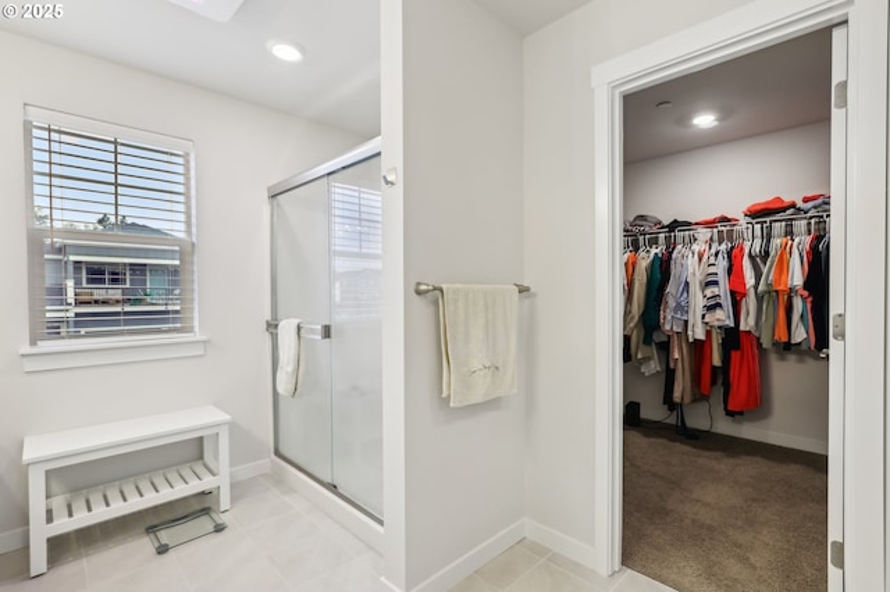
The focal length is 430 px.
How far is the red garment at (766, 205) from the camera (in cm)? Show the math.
Opposite edges: (742, 211), (795, 201)
True size ~ 39.0 cm
Size in pixels = sqrt((795 - 742)**2 + (211 - 201)**2) = 54 px
Distance = focal length * true size / size in pixels = 430 * 39.0 / 54 = 310.6 cm
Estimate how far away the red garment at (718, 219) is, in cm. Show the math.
Opposite edges: (692, 224), (736, 217)
True size ~ 35.6 cm
Size in pixels = sqrt((736 - 692)**2 + (224 - 217)**2) = 45 px
Distance = focal length * true size / size in pixels = 430 * 35.6 / 45 = 340.2 cm
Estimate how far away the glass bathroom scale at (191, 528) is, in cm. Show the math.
Opposite edges: (151, 542), (219, 515)
True size ~ 36.3 cm
Size in pixels = sqrt((219 - 151)**2 + (542 - 515)**2) = 73 px
Distance = focal length * true size / size in pixels = 430 * 36.3 / 73 = 213.8 cm
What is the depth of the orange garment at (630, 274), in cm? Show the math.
Opposite edges: (635, 251), (627, 291)
True size ~ 33.4 cm
Size in pixels = sqrt((635 - 627)**2 + (291 - 251)**2) = 41 px
Distance = focal length * true size / size in pixels = 430 * 33.4 / 41 = 350.3 cm
